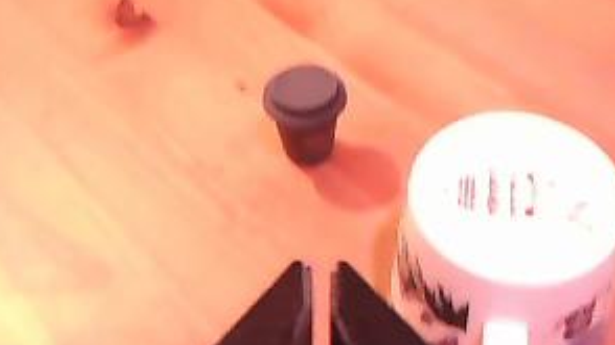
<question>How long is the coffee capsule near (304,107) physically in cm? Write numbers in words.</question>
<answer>five centimetres</answer>
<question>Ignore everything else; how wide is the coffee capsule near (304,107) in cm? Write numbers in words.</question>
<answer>three centimetres</answer>
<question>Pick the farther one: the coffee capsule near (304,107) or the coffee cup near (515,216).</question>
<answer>the coffee capsule</answer>
